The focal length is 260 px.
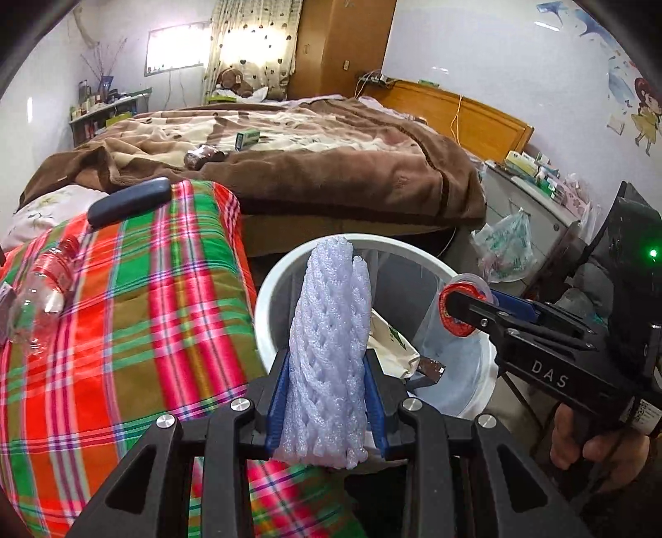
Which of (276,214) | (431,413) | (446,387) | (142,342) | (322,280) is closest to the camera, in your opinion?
(431,413)

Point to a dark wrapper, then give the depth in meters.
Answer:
[203, 156], 0.561 meters

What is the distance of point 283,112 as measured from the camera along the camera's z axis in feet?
4.07

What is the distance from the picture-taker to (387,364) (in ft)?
0.82

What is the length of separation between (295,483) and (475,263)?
0.99 m

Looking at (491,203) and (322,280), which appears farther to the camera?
(491,203)

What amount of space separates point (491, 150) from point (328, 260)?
1326 millimetres

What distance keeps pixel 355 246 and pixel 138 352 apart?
25.1 centimetres

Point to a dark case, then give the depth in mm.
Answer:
(128, 201), 263 mm

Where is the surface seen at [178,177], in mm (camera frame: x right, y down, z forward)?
(-347, -262, 473)

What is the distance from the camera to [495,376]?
0.19 m

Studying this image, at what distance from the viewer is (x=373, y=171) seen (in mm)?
646

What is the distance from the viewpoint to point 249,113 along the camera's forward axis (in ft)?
3.68

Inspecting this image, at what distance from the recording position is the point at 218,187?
1.361 ft

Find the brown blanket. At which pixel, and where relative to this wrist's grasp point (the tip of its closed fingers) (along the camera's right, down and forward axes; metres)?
[331, 166], offset (0.009, -0.351, 0.464)

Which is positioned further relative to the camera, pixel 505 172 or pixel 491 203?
pixel 491 203

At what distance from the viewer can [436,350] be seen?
0.30 metres

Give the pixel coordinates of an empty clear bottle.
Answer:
[39, 286]

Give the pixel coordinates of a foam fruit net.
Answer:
(329, 352)

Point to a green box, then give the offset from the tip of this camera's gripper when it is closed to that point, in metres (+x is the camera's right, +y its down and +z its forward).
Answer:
(247, 139), offset (-0.248, -0.502, 0.528)

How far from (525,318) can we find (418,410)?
0.14 m

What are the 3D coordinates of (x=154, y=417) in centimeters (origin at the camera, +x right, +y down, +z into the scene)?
(-11.9, 8.7, 12.8)

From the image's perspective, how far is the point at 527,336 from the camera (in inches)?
3.65
